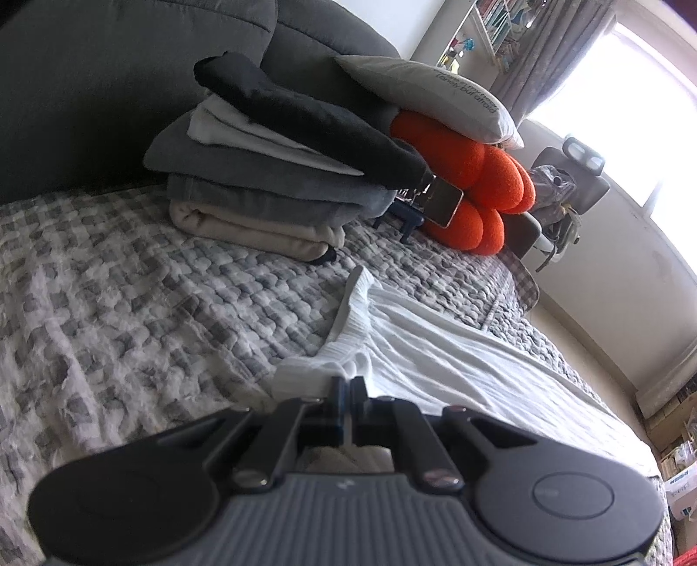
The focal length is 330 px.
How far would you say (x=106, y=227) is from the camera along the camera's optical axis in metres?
0.257

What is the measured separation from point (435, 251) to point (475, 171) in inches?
6.93

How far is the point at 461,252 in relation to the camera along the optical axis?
63.9cm

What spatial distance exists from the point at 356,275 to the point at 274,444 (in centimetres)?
28.9

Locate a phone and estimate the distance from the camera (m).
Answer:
(441, 203), 0.506 m

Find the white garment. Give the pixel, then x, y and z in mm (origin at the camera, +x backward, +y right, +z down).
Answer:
(439,349), at (-318, 95, 43)

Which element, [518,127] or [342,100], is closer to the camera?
[342,100]

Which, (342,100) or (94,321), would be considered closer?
(94,321)

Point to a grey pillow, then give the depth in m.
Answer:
[431, 95], 0.500 m

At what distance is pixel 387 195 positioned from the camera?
1.029 feet

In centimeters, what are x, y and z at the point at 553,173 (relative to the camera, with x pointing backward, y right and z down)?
(-137.9, 111.3, -71.1)

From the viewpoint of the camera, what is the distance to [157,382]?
0.178 meters

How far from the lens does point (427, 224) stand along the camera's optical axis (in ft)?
1.902

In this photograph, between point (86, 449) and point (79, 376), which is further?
point (79, 376)

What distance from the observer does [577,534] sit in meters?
0.036

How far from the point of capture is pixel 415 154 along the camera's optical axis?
0.922 ft

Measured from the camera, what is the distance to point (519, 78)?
1.503 m

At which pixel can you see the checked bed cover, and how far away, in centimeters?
[143, 304], 21.9 centimeters

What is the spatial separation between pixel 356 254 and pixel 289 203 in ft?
0.497

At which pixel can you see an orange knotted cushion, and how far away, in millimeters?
(483, 182), 550 millimeters

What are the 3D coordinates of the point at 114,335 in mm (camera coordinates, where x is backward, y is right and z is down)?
(-187, -162, 20)

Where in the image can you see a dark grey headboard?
[109, 74]

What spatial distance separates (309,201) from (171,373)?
0.667 ft
